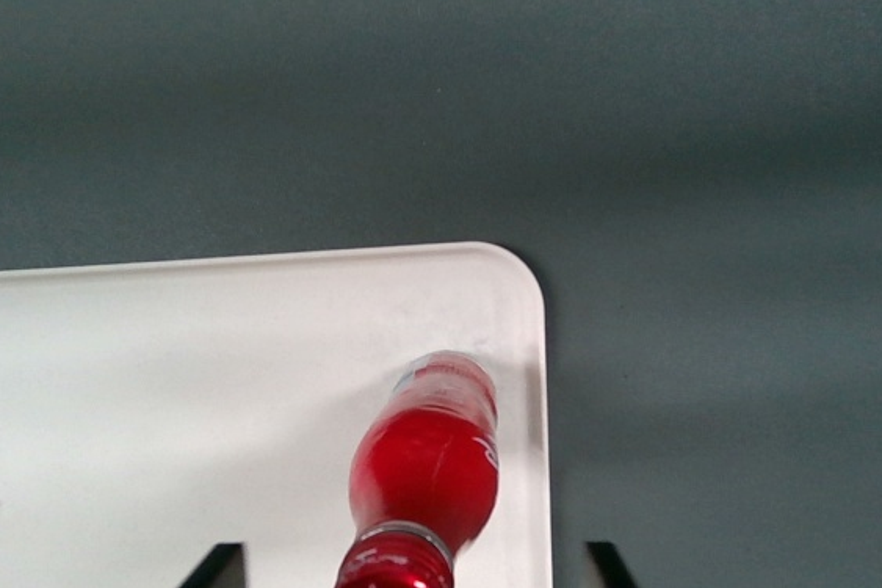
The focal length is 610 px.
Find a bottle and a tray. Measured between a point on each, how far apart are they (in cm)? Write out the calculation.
Bottle: at (423, 483), depth ≈ 17.6 cm
Tray: at (141, 413), depth ≈ 32.0 cm
Difference in the image plane ≈ 15.5 cm
Depth difference = 32.0 - 17.6 = 14.4 cm
Total distance = √(difference in the image plane² + depth difference²) = √(15.5² + 14.4²) = 21.2 cm
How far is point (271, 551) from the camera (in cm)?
32.9
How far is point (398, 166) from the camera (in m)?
0.293
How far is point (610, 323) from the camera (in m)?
0.301
